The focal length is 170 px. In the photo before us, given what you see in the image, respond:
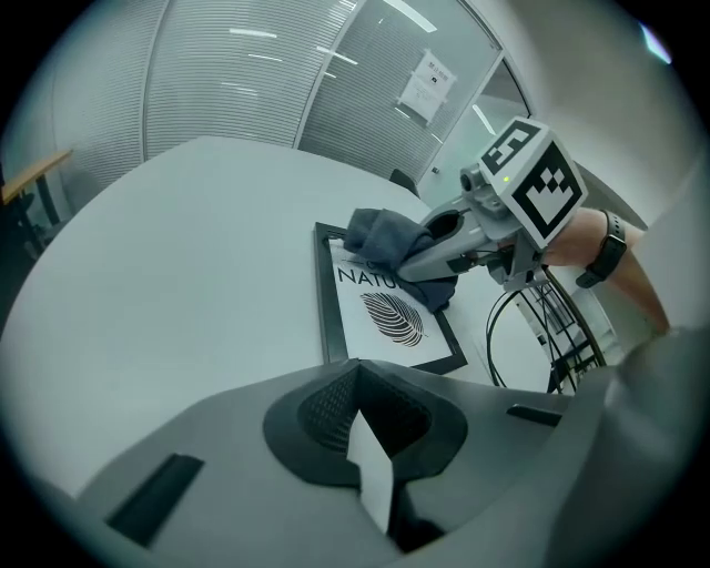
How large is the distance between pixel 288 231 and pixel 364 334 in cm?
14.8

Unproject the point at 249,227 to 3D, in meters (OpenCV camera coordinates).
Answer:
(-0.122, -0.062, 0.165)

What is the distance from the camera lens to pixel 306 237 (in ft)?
0.638

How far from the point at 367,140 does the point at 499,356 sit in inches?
55.74

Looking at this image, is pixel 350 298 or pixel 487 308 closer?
pixel 350 298

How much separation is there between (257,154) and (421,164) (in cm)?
145.7

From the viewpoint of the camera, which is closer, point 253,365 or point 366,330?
point 253,365

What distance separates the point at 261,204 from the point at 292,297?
0.162m

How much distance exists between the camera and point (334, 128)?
875 millimetres

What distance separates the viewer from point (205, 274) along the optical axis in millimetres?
110

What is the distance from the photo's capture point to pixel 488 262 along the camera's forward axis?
0.152 meters

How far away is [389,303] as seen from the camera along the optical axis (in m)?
0.172

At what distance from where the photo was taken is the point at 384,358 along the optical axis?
127mm

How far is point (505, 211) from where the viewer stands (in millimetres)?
107

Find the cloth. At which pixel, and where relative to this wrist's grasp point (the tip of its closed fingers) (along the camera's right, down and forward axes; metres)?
(385, 234), offset (0.020, -0.101, 0.052)

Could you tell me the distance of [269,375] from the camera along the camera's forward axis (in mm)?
89

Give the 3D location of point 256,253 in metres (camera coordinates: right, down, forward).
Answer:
(-0.098, -0.029, 0.147)

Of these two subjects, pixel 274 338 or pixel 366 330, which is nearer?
pixel 274 338
